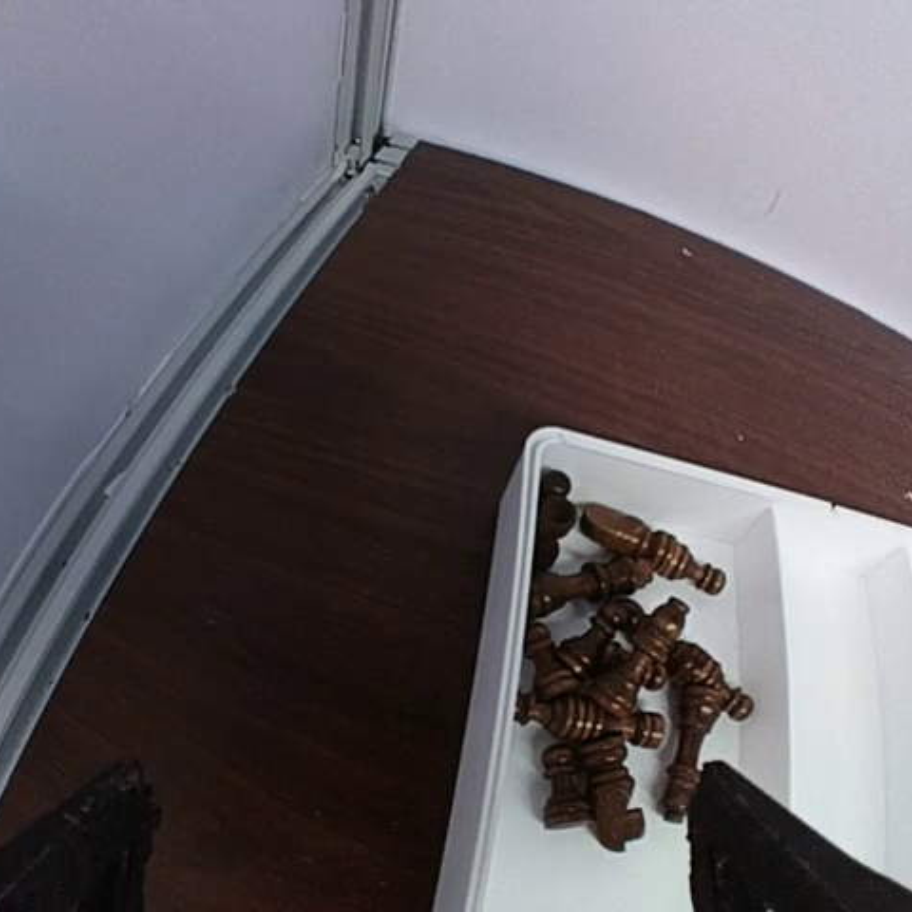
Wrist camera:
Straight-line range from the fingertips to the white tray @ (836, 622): 24 cm.
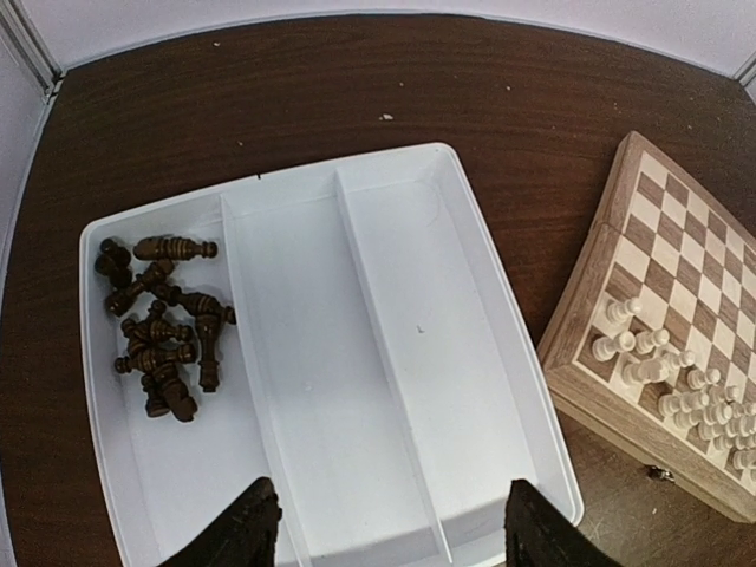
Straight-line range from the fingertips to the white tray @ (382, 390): 15 cm.
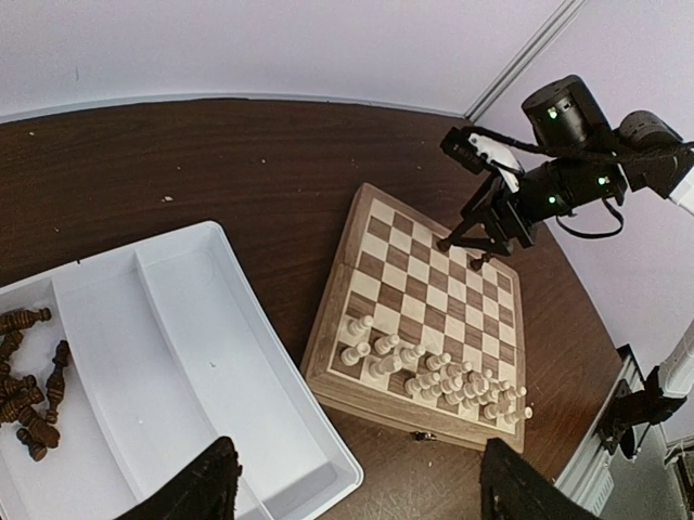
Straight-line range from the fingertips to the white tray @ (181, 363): 23 cm.
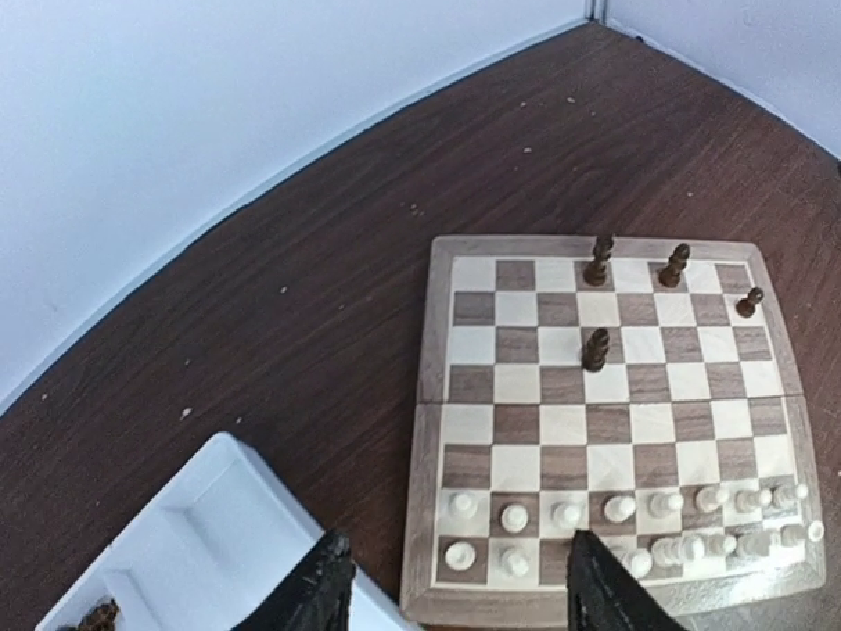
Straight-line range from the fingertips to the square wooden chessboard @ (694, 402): 26 cm.
